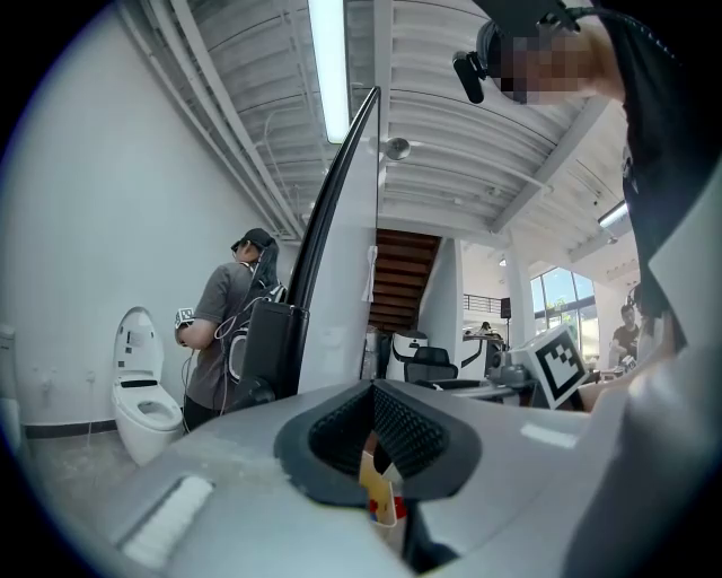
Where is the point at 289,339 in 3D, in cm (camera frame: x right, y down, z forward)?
(-4.2, 2.6, 8.8)

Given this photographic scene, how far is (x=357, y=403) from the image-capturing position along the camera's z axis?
0.084m

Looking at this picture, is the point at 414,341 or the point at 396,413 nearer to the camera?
the point at 396,413

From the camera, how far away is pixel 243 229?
181.6 centimetres

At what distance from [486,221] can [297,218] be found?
2.635m

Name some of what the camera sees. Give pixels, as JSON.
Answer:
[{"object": "toilet", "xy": [140, 390]}]

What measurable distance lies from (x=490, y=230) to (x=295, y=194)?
269.0 centimetres

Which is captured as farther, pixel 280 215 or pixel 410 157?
pixel 280 215

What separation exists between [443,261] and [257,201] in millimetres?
2673

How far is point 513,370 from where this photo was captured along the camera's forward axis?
0.491ft

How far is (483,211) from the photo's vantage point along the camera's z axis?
183.6cm

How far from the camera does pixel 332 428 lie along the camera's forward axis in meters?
0.066

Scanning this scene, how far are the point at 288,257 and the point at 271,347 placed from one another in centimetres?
323.4

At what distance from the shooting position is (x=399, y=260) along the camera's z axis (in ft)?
9.024

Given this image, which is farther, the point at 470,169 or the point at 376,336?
the point at 376,336

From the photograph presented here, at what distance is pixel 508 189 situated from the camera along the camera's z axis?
4.660 feet

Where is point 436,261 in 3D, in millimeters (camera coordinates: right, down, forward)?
(1138, -488, 2579)

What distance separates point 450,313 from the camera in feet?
6.675
